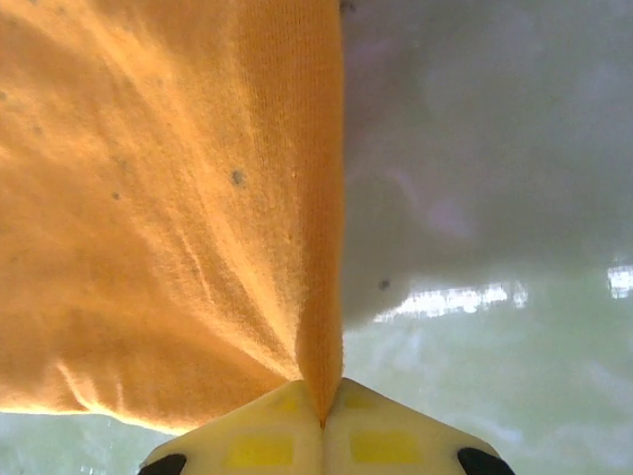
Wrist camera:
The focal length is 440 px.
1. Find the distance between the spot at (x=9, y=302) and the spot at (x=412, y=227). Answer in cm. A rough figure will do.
around 14 cm
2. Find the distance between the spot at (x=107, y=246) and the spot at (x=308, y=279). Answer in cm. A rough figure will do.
around 7 cm
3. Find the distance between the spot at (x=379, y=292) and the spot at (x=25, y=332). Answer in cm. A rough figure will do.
around 13 cm
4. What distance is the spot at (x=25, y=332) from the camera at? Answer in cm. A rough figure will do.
around 16 cm
